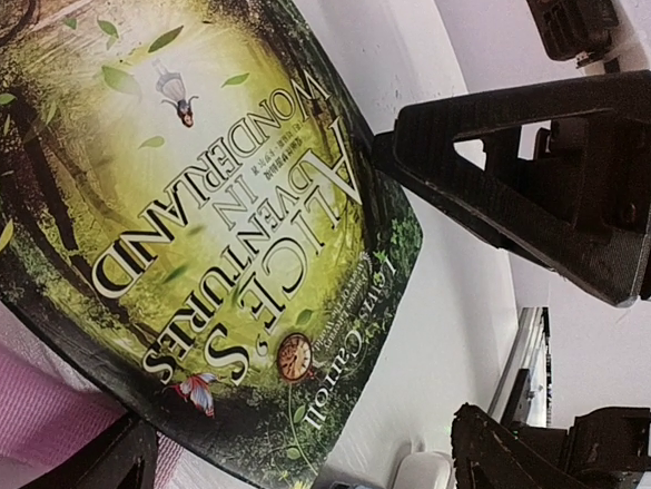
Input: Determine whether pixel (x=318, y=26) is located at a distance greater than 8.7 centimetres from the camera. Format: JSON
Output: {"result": true}
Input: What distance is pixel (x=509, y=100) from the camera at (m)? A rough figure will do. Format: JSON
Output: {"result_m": 0.09}
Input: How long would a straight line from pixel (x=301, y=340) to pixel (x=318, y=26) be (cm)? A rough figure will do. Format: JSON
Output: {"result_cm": 15}
